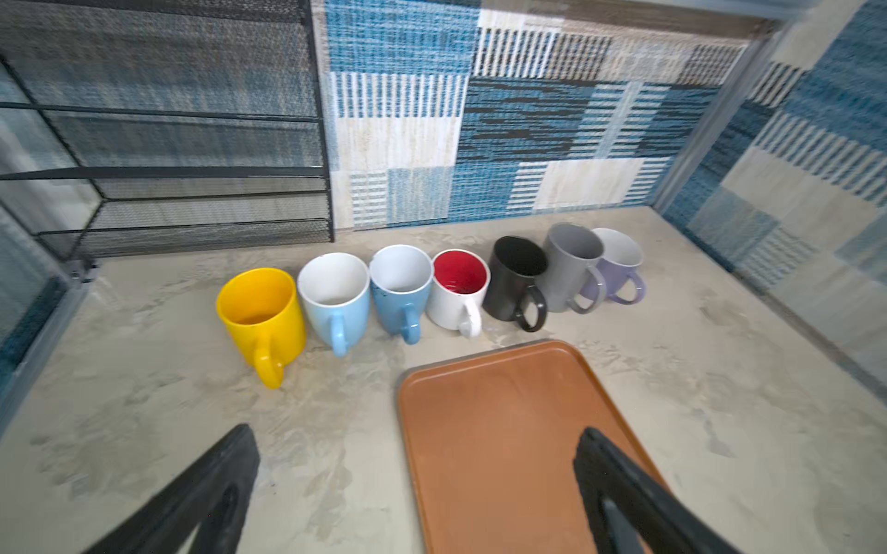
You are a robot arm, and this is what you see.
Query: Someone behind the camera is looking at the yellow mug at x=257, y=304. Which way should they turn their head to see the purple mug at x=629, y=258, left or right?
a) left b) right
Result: b
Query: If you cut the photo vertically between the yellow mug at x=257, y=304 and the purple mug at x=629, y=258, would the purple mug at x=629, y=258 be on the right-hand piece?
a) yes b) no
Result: a
